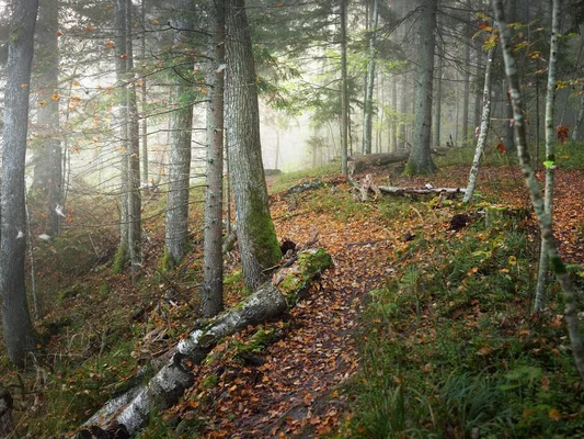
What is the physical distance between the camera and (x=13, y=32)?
8.81 metres

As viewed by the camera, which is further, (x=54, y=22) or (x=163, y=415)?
(x=54, y=22)

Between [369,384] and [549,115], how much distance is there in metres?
3.28

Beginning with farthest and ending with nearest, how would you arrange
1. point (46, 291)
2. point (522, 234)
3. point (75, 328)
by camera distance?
point (46, 291), point (75, 328), point (522, 234)

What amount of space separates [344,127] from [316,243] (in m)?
6.97

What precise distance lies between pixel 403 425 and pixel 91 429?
4.11 meters

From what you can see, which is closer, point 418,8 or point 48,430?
point 48,430

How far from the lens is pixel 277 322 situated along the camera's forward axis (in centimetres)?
585

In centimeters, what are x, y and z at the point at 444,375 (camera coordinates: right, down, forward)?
(145, 148, 348)

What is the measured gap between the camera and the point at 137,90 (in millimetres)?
10812

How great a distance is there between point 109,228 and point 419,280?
480 inches

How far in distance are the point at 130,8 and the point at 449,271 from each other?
11102mm

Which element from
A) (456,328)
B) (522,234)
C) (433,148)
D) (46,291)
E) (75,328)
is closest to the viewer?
(456,328)

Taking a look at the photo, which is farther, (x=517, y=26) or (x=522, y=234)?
(x=522, y=234)

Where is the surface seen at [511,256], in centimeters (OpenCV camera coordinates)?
(330, 55, 548)

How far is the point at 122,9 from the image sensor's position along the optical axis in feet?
36.5

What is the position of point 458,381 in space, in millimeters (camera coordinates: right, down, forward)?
(1464, 1418, 3213)

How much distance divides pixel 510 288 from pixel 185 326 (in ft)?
18.2

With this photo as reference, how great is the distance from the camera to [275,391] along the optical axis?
4668 mm

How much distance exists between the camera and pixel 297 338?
5.58 m

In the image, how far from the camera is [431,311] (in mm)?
4851

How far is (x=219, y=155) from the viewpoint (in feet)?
20.6

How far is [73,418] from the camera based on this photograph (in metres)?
5.71
